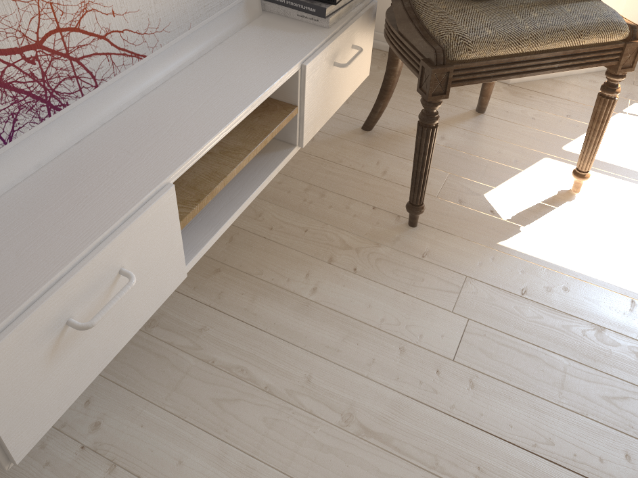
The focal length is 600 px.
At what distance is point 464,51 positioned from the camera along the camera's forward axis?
114 centimetres

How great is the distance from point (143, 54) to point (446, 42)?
58 centimetres

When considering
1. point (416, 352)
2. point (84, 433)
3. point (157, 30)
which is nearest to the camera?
point (157, 30)

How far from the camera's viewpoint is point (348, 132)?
169 centimetres

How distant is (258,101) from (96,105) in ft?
0.84

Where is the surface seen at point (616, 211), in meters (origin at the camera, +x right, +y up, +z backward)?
(0.75, 0.07, -1.50)

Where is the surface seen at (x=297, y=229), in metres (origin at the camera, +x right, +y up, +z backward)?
(-0.05, 0.02, -1.40)

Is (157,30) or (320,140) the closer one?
(157,30)

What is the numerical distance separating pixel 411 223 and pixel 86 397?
779mm

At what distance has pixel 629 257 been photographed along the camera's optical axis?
1.39 meters

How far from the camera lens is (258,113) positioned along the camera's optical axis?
3.67ft

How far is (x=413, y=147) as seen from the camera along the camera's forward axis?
165cm

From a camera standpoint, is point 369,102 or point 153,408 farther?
point 369,102

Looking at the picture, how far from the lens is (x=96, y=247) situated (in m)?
0.74

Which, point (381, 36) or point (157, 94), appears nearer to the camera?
point (157, 94)

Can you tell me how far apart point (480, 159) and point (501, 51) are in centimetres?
49

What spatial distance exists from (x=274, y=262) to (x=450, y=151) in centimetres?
64

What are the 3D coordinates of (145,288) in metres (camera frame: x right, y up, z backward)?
(-0.25, -0.07, -0.86)

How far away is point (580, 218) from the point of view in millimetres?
1477

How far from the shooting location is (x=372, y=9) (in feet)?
4.28

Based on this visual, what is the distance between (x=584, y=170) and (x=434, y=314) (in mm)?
599

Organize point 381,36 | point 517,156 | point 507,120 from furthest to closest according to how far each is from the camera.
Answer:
point 381,36 → point 507,120 → point 517,156

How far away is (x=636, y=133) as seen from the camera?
5.77 feet
